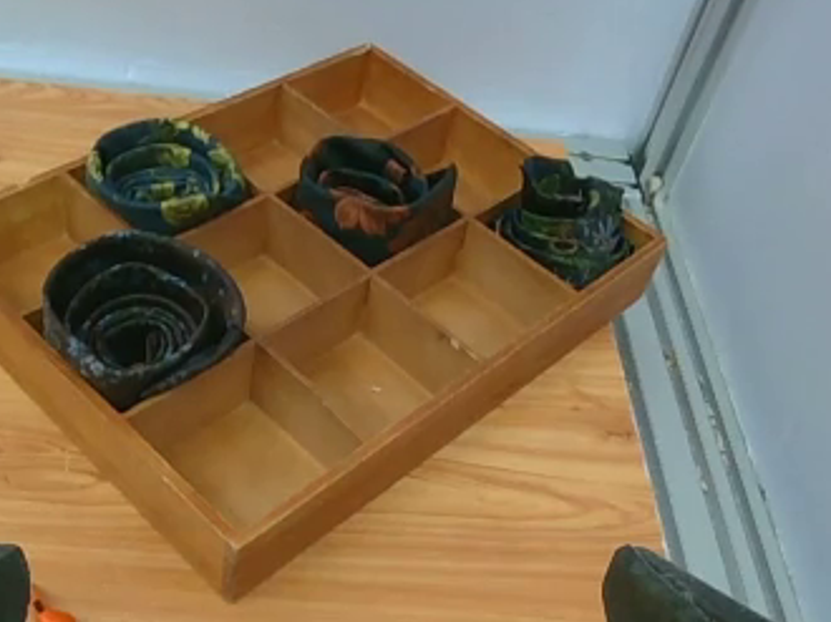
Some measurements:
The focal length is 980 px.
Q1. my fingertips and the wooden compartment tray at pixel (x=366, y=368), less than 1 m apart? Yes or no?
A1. Yes.

